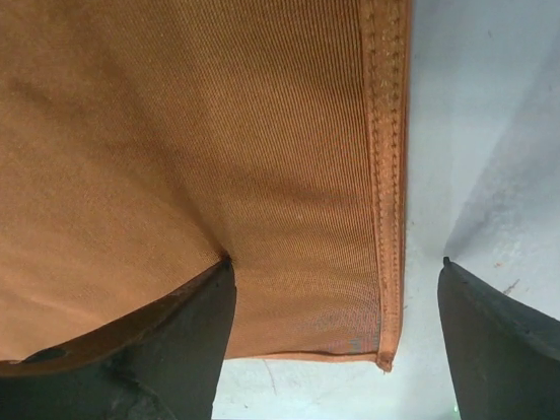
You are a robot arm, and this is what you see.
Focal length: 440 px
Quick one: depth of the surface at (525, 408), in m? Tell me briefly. Seen from the camera, the surface at (525, 408) lies at a depth of 0.074 m.
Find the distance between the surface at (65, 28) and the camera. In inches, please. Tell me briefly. In camera coordinates, the surface at (65, 28) has a depth of 3.4 in.
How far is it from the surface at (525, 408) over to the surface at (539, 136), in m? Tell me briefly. The distance of the surface at (525, 408) from the surface at (539, 136) is about 0.061 m.
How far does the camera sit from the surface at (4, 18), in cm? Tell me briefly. Relative to the camera, the surface at (4, 18) sits at a depth of 8.7 cm.
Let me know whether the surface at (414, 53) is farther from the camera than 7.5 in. no
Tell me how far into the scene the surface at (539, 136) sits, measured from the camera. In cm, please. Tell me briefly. The estimated depth of the surface at (539, 136) from the camera is 9.6 cm.
